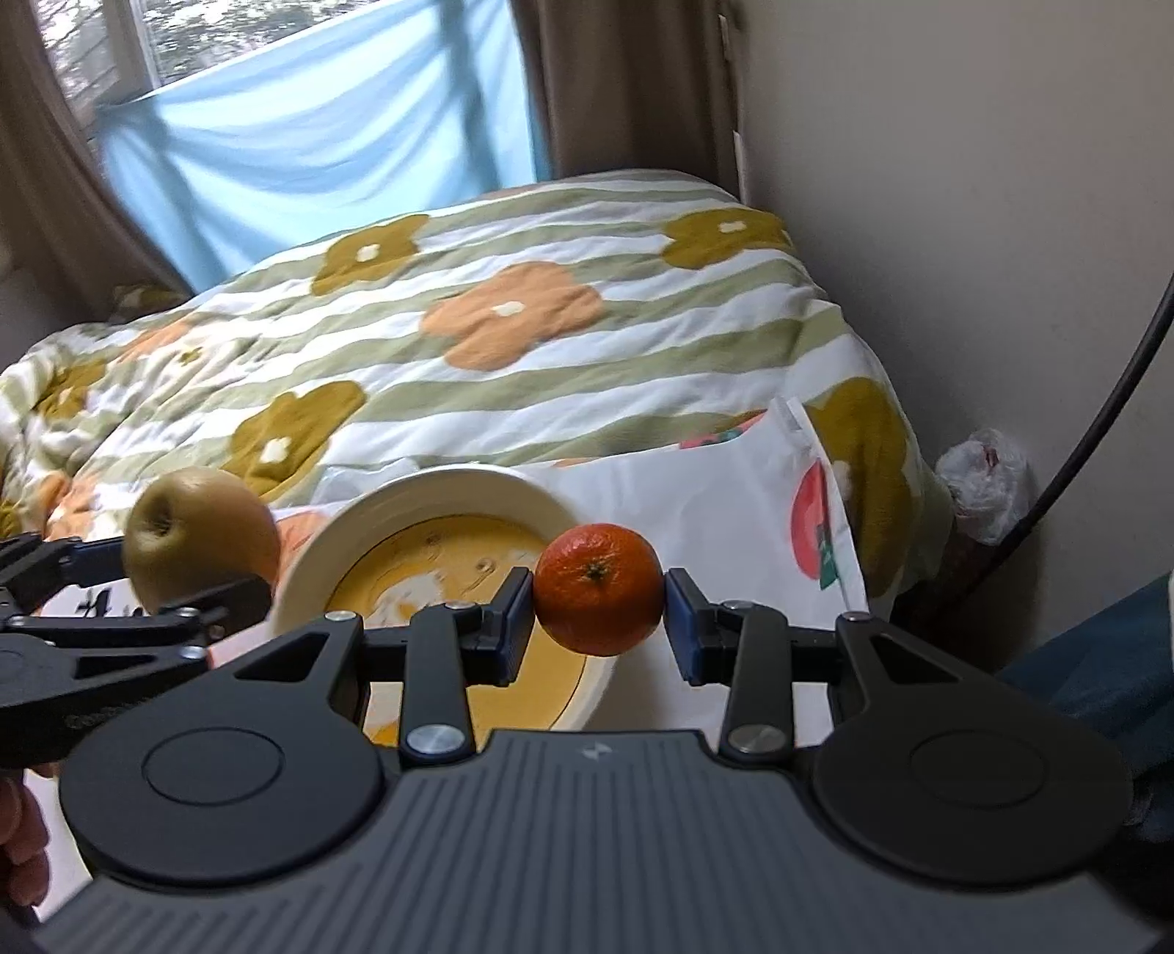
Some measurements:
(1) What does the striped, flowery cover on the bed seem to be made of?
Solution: It seems to be made of soft fabric.
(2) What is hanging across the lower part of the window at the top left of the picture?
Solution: It is a light blue cloth.
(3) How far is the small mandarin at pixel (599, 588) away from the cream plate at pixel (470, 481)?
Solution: 22 centimetres
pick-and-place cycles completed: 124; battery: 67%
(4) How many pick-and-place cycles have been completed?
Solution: 124 pick-and-place cycles have been completed.
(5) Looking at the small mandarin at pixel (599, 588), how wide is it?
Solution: 3 centimetres
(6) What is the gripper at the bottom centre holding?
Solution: A small orange citrus fruit.
